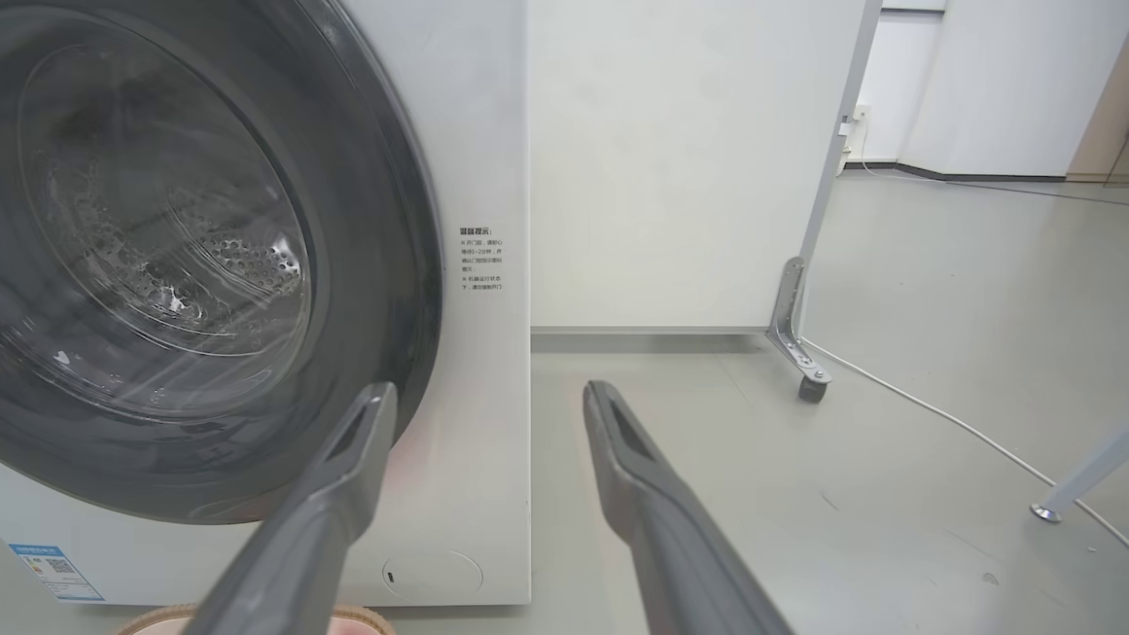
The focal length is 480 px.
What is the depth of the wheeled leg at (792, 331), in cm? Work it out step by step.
True size ≈ 26.4 cm
Endpoints: (781, 280), (808, 401)
Size in pixels = √((808 − 781)² + (401 − 280)²) = 124 px
Distance from the camera = focal length × true size ÷ size in pixels = 480 × 26.4 ÷ 124 = 102.2 cm
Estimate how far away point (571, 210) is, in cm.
93.1
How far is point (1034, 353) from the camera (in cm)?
105.7
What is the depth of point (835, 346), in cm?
114.2
